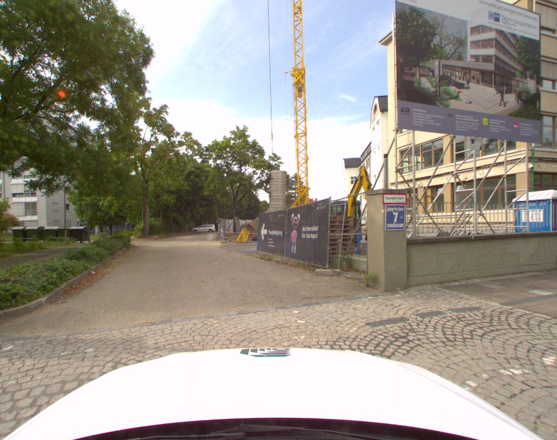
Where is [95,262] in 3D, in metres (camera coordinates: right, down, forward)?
(-5.96, 1.37, 9.52)

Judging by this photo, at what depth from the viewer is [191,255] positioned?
15.0 metres

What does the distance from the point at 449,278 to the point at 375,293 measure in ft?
6.39

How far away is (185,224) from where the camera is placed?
5346 centimetres

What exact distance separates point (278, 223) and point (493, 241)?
275 inches

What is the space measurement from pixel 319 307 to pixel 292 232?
5.67 m

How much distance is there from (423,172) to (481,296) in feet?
89.0

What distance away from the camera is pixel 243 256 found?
14125 millimetres

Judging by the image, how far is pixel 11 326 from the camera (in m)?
4.21

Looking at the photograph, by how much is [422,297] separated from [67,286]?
7.36 metres

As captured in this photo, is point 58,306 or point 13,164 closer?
point 58,306

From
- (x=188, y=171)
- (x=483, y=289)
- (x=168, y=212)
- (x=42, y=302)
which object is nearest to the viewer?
(x=42, y=302)

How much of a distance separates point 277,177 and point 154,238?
13560 mm

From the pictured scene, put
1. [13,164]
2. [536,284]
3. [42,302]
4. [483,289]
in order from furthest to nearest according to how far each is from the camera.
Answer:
[13,164]
[536,284]
[483,289]
[42,302]

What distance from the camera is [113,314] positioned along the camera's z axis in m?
4.91

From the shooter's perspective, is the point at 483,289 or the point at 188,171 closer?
the point at 483,289

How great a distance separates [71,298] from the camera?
581 centimetres

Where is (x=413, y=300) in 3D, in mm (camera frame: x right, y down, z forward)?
(2423, 1441, 5637)

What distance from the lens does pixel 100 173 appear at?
12.5 meters

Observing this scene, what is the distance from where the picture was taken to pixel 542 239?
8.07 metres

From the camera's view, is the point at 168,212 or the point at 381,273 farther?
the point at 168,212

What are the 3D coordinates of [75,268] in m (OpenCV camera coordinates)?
(-5.03, 1.18, 7.22)

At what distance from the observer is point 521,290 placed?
6259mm
